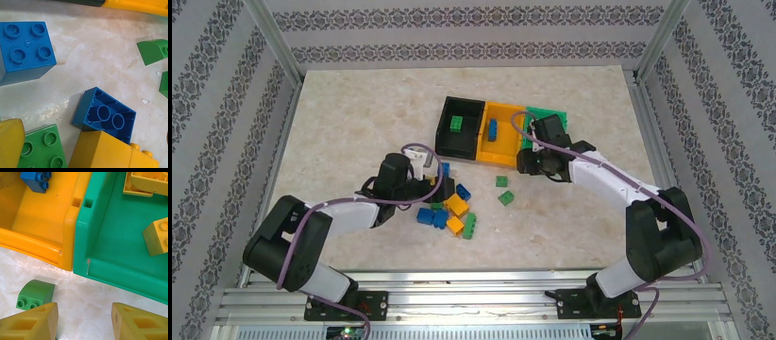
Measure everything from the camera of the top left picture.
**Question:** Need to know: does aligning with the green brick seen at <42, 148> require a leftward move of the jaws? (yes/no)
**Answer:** yes

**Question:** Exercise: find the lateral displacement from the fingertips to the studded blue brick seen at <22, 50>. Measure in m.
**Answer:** left: 0.043 m

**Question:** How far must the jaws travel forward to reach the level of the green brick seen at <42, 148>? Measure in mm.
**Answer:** about 9 mm

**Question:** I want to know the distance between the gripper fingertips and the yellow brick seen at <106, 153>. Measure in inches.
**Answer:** about 1.7 in

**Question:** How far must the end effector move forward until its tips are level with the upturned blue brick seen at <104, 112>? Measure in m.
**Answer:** about 0.049 m

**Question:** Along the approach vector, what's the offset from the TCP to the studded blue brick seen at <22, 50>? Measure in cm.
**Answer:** about 2.8 cm

